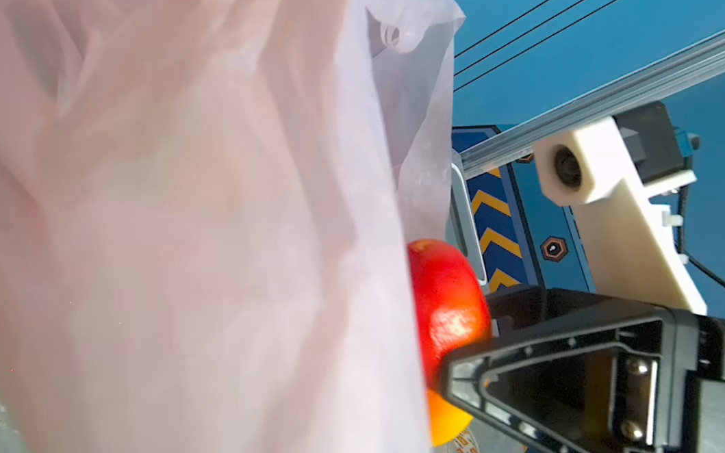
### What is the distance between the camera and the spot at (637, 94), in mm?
Roughly 874 millimetres.

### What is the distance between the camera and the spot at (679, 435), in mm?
Roughly 186 millimetres.

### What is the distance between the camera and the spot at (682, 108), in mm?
Roughly 854 millimetres.

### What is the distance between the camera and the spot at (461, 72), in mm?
Roughly 821 millimetres.

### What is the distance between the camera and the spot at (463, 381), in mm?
Roughly 179 millimetres.

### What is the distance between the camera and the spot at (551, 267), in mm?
Roughly 899 millimetres.

